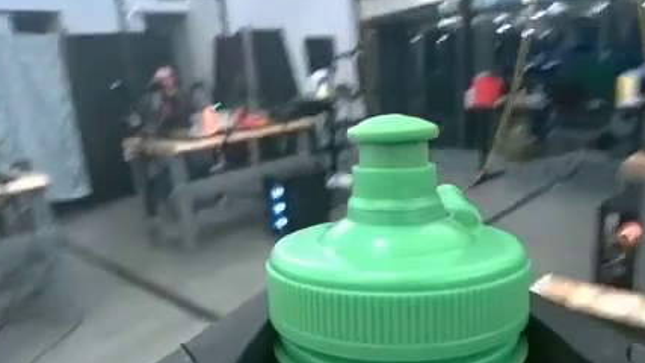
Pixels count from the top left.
### Estimate how far from the lens the screw cap located at (x=396, y=300) is.
Its depth is about 7 cm.

### Find the depth of pixel (x=614, y=139).
That's 423 cm.

### Pixel (x=556, y=61) from the screw cap located at (x=396, y=300), distance?
It comes to 465 cm.

### How far is pixel (x=277, y=273) from me, looking through this camera?
It's about 8 cm away.

### What is the depth value of pixel (x=5, y=212)?
Close to 265 cm.

### how far away is pixel (x=556, y=61) from the camera in this shot
It's roughly 414 cm from the lens.

### please estimate depth for pixel (x=197, y=294)
Approximately 292 cm.

